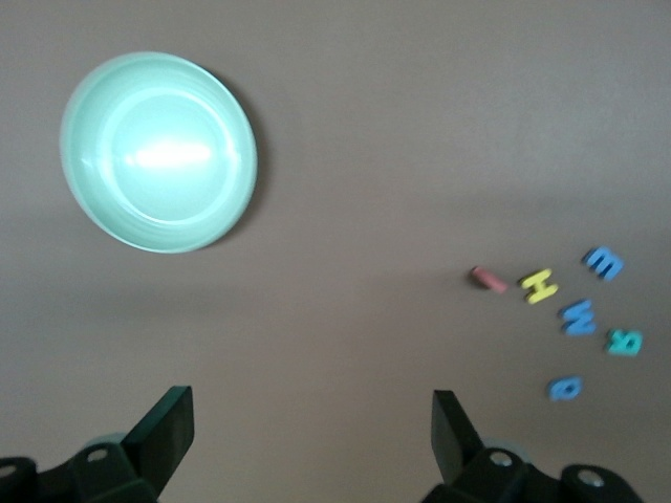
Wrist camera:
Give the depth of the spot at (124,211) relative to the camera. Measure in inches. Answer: Approximately 17.5 inches.
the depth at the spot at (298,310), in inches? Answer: Estimated at 18.6 inches.
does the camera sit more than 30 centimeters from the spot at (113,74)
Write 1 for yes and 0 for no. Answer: 1
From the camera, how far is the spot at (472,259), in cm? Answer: Roughly 45.7 centimeters from the viewpoint.
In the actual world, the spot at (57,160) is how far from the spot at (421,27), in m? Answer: Straight line: 0.415 meters.
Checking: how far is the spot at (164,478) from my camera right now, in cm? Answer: 12.4 centimeters, roughly.
